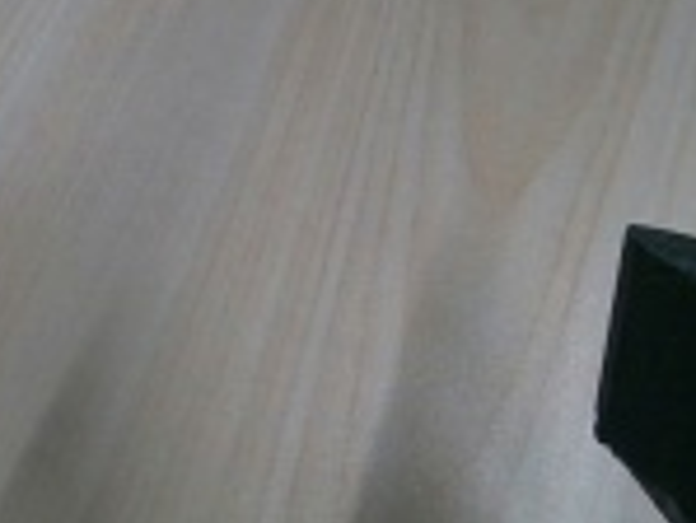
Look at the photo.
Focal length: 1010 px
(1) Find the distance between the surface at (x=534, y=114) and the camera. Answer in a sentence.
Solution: I'd say 15.8 centimeters.
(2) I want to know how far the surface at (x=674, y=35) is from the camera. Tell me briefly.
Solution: Approximately 17.0 centimeters.
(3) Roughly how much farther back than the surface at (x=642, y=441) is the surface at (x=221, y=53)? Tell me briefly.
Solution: Around 5.4 centimeters, I think.
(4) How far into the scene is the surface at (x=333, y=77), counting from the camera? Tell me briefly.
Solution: Looks like 15.5 centimeters.
